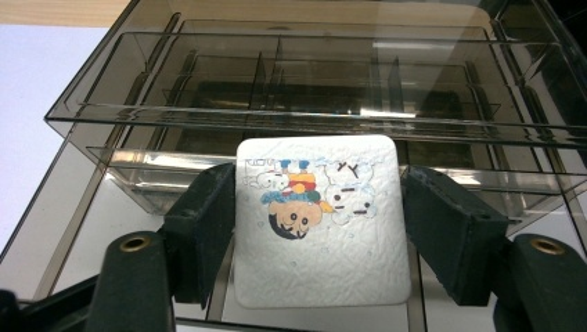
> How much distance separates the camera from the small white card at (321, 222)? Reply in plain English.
The range from the camera to the small white card at (321, 222) is 8.6 cm.
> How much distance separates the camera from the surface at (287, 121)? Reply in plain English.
The range from the camera to the surface at (287, 121) is 12.1 cm.
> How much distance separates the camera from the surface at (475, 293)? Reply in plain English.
The range from the camera to the surface at (475, 293) is 6.8 cm.
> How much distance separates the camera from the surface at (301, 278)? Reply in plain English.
The range from the camera to the surface at (301, 278) is 8.1 cm.
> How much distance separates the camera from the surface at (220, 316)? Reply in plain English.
The range from the camera to the surface at (220, 316) is 17.6 cm.
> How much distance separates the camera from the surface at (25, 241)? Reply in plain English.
The range from the camera to the surface at (25, 241) is 11.1 cm.
